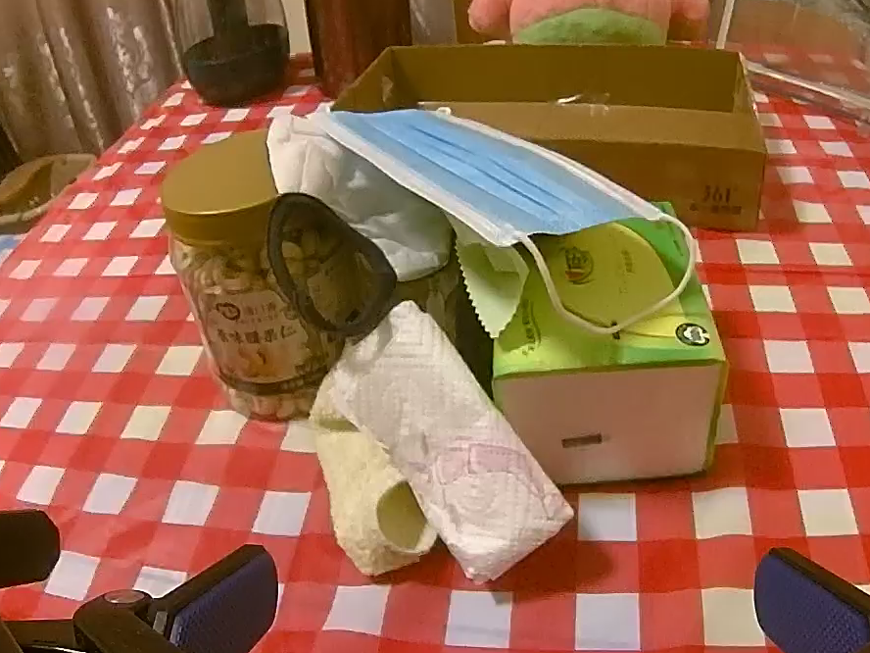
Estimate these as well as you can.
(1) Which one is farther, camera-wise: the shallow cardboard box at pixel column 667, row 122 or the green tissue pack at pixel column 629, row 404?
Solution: the shallow cardboard box
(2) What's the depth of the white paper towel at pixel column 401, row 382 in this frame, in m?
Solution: 0.317 m
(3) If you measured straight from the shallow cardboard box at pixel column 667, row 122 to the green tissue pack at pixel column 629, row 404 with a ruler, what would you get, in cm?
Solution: 41.3 cm
